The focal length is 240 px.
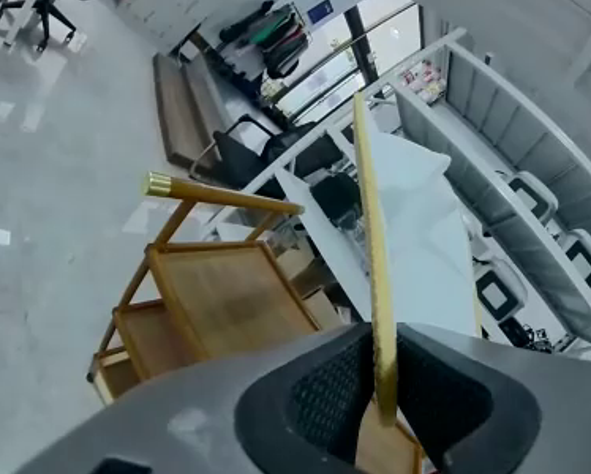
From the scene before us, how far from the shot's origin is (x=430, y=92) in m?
0.934

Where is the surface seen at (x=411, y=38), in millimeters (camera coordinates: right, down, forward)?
(2531, -4959, 4251)

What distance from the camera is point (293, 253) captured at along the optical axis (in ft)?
4.222

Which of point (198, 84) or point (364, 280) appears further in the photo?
point (198, 84)

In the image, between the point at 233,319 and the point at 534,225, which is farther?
the point at 534,225

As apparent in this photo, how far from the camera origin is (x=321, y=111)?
17.430 feet

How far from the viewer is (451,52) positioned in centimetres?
91.3

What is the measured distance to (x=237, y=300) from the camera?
1.503 ft

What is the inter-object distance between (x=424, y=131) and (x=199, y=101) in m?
2.156

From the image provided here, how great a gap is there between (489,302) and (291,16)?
4.186 meters

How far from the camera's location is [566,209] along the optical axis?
0.805 meters

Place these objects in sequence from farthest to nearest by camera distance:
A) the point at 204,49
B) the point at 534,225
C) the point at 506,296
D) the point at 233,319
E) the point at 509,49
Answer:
the point at 204,49
the point at 509,49
the point at 506,296
the point at 534,225
the point at 233,319

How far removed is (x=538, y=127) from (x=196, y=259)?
1.451m

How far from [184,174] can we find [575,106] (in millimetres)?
2960

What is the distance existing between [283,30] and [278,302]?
3.927 meters

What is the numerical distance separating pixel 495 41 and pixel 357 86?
4402 mm

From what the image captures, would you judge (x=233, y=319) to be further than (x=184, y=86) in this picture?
No

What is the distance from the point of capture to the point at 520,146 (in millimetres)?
903

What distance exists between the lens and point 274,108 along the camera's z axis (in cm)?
430.2

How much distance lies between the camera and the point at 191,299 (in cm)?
39.0

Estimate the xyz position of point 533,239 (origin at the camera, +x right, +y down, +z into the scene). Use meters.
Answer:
(1.042, 0.043, 0.729)

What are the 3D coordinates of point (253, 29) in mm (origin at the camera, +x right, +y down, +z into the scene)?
(-799, -2848, 2785)

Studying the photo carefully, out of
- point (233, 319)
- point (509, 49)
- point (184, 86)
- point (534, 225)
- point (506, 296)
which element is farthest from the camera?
point (184, 86)
